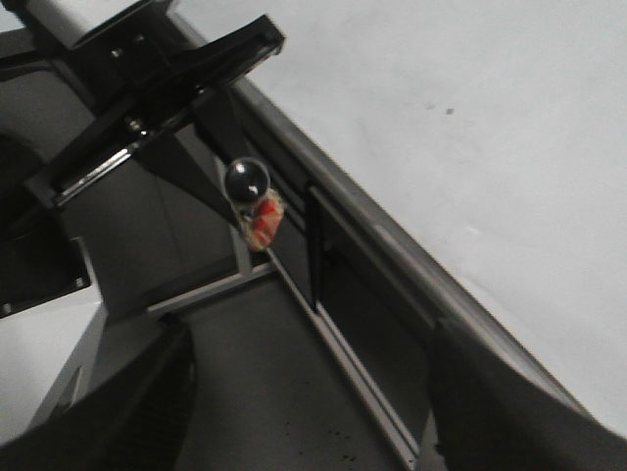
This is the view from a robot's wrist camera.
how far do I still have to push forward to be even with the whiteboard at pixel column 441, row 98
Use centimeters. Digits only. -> 31.7
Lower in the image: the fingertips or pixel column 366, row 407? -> pixel column 366, row 407
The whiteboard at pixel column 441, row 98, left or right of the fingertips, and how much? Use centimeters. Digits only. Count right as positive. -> 10.9
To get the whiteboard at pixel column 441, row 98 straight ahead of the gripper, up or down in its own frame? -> up
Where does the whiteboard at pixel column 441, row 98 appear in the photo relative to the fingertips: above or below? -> above
